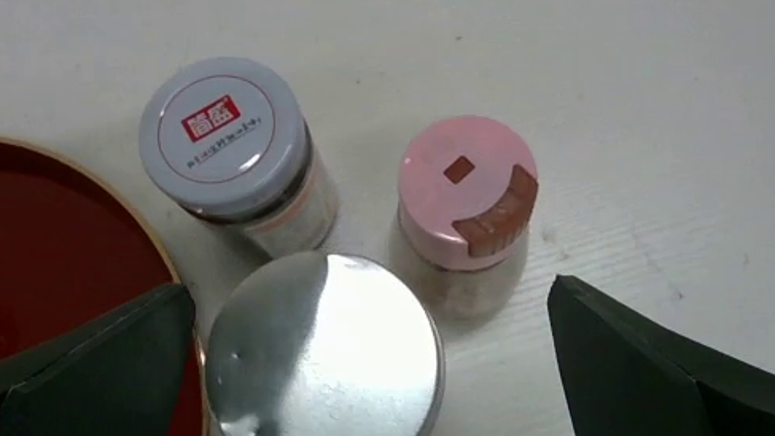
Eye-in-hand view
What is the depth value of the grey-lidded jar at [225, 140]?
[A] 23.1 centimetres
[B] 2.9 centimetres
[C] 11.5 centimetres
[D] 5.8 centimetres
[A]
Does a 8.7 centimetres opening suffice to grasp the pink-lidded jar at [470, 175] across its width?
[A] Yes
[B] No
[A]
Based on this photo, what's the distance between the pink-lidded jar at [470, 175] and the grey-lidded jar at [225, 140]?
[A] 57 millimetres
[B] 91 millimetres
[B]
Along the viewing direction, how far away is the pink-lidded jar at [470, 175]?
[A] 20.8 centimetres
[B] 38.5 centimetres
[A]
